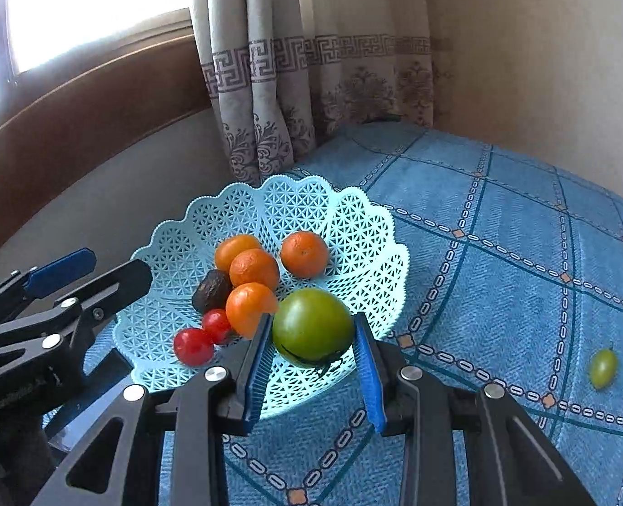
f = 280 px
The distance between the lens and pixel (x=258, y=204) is 268 mm.
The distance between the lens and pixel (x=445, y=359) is 168 mm.
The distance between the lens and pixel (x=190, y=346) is 167 mm.
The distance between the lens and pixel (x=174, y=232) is 239 mm.
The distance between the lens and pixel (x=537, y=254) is 214 mm.
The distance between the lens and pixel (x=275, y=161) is 328 mm.
